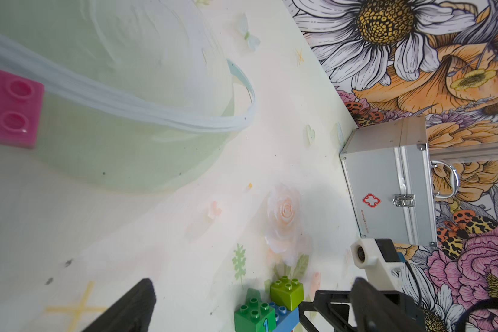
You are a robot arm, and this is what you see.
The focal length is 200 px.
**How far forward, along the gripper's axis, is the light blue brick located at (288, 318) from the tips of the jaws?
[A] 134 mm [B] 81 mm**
[B] 81 mm

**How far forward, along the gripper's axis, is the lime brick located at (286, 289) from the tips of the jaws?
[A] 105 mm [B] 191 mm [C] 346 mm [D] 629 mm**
[A] 105 mm

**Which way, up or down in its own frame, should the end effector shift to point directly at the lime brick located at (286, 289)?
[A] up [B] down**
[B] down

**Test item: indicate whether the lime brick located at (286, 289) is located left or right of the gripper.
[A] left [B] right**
[B] right

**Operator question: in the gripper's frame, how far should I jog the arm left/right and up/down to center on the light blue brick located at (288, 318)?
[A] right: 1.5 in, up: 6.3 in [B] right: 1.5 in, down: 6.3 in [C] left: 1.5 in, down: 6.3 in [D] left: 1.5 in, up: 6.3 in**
[B] right: 1.5 in, down: 6.3 in

